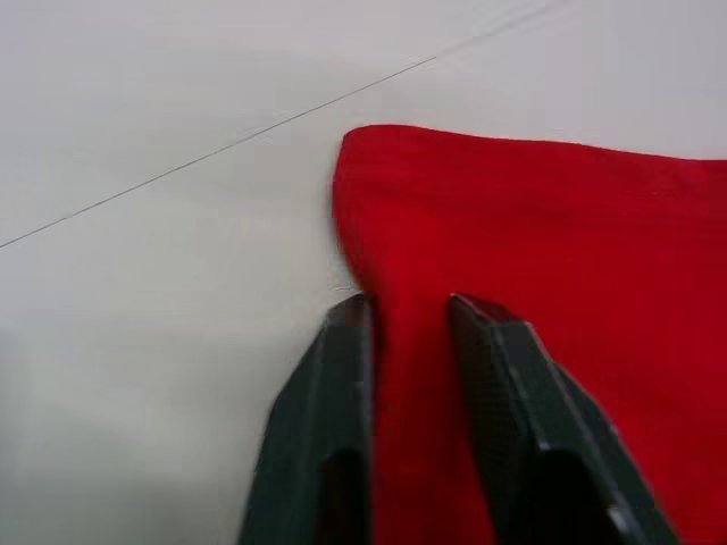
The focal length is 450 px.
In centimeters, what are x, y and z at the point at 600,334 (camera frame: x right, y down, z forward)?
(5.3, 1.4, 10.0)

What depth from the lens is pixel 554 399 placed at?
6.1 cm

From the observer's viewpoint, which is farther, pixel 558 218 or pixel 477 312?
pixel 558 218

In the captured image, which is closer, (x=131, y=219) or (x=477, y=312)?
(x=477, y=312)

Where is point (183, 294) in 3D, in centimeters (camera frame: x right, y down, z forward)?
(-4.2, 0.5, 10.4)

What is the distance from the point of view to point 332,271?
4.19 inches

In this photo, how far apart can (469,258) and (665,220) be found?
0.057 metres

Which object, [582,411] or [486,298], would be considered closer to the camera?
[582,411]

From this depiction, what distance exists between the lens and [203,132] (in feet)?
0.427

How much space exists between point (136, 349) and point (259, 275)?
0.102 feet

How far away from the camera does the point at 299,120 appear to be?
0.130 meters

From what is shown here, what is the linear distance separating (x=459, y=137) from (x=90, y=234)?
0.336 feet

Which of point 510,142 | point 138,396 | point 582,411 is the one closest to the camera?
point 582,411

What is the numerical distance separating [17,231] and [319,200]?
0.080 meters

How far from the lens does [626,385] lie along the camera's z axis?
3.71 inches

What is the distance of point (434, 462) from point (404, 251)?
0.146ft

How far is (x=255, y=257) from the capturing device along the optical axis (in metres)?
0.109

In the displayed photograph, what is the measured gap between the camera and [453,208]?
0.112 metres

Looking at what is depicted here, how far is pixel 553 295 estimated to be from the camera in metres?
0.103

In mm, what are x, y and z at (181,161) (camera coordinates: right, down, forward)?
(-51, -31, 125)

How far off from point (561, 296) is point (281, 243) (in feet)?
0.222

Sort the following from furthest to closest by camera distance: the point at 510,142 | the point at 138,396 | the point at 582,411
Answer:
the point at 510,142 > the point at 138,396 > the point at 582,411

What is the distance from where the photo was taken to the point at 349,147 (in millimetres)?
125
